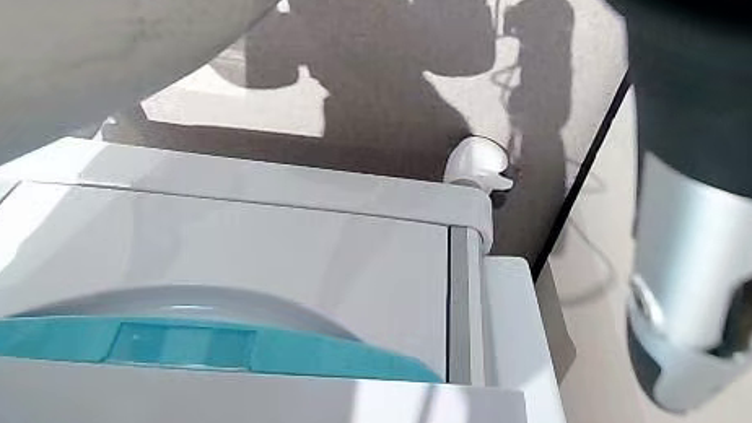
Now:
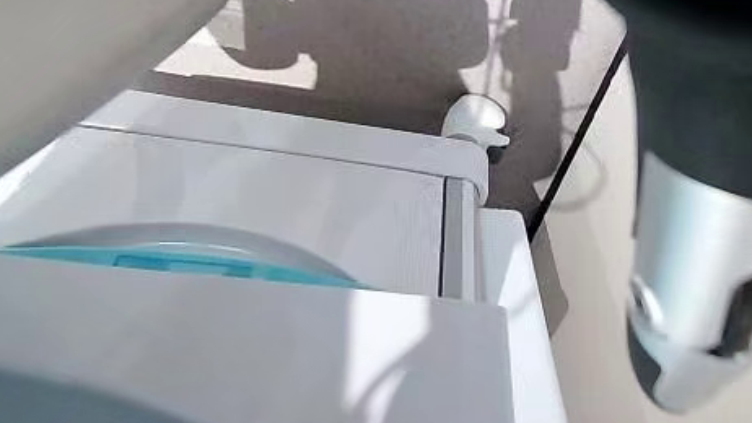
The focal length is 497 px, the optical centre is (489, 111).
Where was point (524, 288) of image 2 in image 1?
[533, 341]
